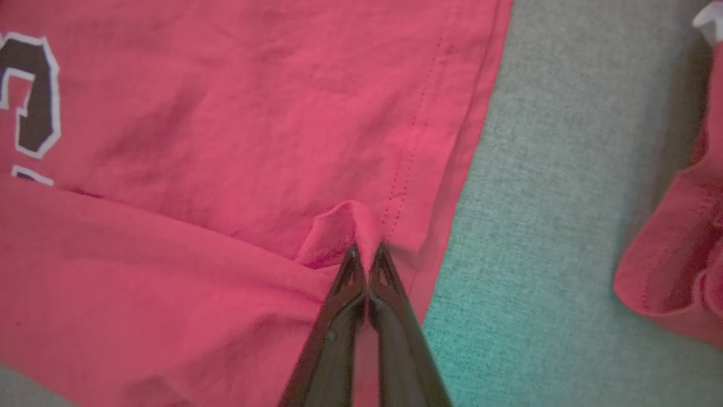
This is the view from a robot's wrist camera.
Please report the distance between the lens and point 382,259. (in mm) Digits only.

84

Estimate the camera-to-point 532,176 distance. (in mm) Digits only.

103

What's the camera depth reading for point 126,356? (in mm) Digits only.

90

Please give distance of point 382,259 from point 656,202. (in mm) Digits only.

110

